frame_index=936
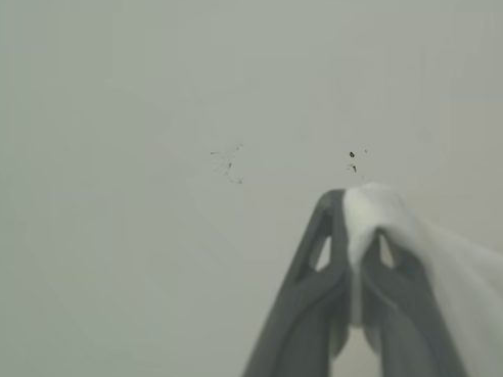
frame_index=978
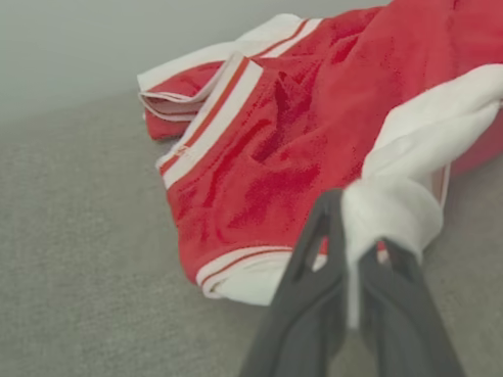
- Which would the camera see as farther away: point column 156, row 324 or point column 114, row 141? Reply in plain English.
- Point column 114, row 141 is farther.
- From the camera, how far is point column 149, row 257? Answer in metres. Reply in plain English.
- Close to 0.252m.
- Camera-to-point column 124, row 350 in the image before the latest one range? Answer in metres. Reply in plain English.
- It's 0.462m away.
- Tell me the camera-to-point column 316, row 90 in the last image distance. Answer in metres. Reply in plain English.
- Roughly 0.286m.
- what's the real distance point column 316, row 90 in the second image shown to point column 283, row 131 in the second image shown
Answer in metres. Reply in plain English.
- Around 0.035m.
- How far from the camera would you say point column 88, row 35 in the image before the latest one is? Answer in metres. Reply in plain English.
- That's 0.426m.
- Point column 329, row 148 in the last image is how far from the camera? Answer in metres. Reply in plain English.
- Somewhere near 0.243m.
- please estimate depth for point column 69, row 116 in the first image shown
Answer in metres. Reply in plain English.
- Around 0.427m.
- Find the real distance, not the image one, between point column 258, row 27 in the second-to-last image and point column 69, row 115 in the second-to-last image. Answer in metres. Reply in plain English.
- They're about 0.162m apart.
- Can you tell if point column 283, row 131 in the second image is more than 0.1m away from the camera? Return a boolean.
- true
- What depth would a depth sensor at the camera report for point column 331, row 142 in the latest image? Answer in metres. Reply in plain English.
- Close to 0.245m.
